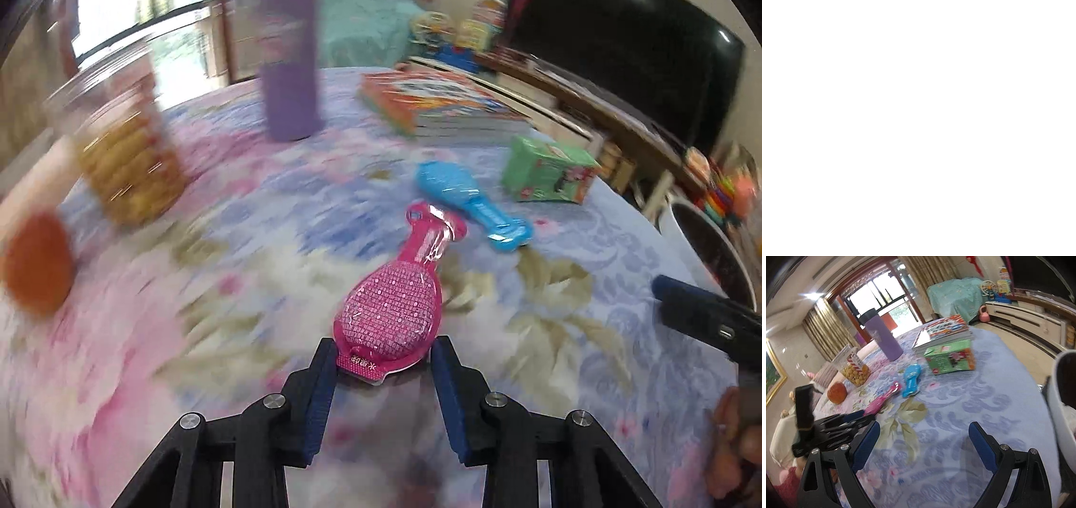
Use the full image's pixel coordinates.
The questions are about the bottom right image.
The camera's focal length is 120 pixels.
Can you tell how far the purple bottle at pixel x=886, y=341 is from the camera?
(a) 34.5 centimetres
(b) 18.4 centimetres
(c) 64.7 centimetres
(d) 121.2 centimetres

a

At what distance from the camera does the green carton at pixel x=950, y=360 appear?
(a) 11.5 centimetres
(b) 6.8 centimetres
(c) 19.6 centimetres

c

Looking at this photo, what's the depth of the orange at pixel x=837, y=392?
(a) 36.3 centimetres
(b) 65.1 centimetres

a

